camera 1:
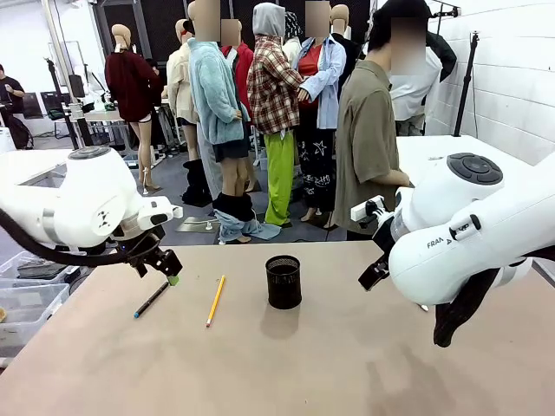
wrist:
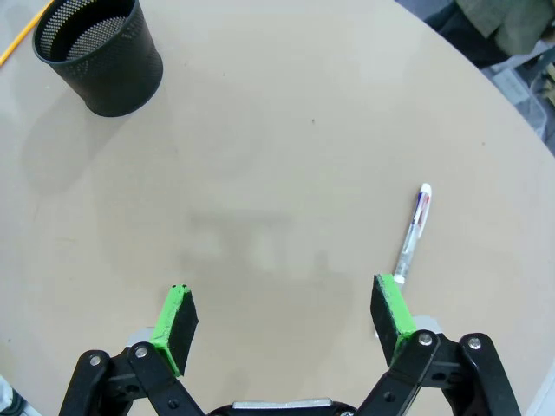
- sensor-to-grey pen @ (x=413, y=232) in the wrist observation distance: 25 centimeters
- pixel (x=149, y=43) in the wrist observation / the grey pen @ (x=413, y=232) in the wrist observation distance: 26 centimeters
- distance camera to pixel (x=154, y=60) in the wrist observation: 22 centimeters
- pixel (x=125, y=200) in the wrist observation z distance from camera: 23 centimeters
